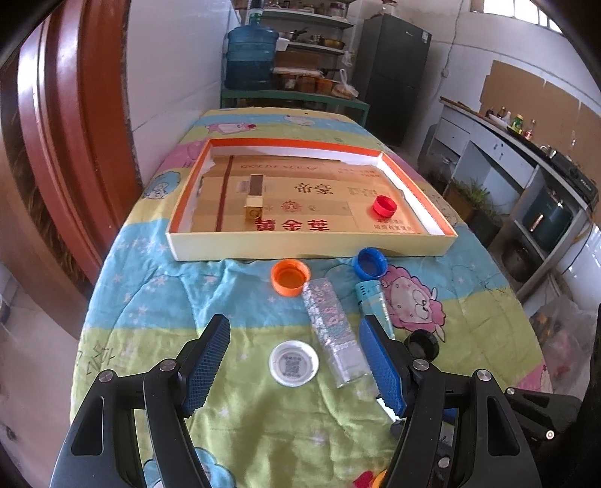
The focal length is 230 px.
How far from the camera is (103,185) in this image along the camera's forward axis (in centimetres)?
19.7

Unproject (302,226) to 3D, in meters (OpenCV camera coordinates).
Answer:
(0.006, -0.032, 0.239)

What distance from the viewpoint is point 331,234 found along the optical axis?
190mm

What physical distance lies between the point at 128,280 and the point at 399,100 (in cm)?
254.7

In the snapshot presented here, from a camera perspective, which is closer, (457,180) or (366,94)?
(457,180)

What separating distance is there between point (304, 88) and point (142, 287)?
1.298m

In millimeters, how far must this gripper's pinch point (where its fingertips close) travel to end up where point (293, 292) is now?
49

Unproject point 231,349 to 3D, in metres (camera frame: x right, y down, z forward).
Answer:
(-0.044, 0.063, 0.145)

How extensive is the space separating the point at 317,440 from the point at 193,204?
25.1 cm

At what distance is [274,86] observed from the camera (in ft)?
3.297

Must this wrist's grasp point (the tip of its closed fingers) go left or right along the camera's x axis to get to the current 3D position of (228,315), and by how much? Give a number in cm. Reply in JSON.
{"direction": "left", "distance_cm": 4.9}

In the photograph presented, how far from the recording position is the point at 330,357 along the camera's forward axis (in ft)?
0.465

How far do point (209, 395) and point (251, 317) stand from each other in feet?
0.215

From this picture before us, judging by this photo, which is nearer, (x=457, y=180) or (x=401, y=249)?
(x=401, y=249)

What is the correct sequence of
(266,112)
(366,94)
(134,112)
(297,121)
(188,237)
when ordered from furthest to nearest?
(366,94) > (266,112) > (297,121) > (134,112) > (188,237)

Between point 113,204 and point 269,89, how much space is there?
111.6 centimetres

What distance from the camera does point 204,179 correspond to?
0.884 feet

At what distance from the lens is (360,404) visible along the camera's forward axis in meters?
0.129

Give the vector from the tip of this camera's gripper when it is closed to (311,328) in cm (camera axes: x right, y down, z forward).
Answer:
(1.1, 1.7, 3.3)

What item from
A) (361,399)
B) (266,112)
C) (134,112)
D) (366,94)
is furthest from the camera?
(366,94)

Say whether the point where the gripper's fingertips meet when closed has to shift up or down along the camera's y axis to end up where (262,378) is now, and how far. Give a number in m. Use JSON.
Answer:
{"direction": "down", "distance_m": 0.044}

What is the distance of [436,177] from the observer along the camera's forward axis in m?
1.422

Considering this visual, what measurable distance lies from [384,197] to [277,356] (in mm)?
236

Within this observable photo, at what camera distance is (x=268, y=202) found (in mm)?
256

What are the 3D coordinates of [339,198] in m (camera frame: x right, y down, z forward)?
(0.055, -0.075, 0.281)

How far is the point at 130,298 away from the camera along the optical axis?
15.6cm
